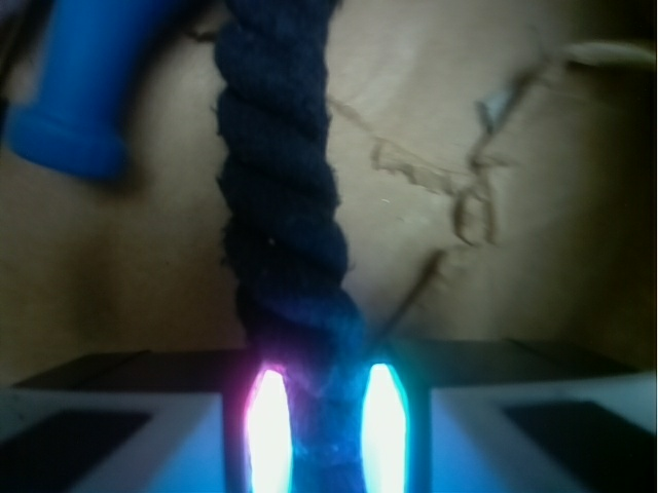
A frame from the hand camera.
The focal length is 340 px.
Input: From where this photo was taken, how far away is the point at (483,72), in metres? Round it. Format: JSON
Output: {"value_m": 0.08}
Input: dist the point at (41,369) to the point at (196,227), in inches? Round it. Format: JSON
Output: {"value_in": 2}
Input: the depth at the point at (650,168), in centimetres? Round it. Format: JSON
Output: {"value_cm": 9}
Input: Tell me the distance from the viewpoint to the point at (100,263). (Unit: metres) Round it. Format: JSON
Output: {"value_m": 0.08}
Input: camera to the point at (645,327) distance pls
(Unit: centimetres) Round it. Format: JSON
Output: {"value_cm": 9}
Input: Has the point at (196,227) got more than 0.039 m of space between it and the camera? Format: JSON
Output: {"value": true}
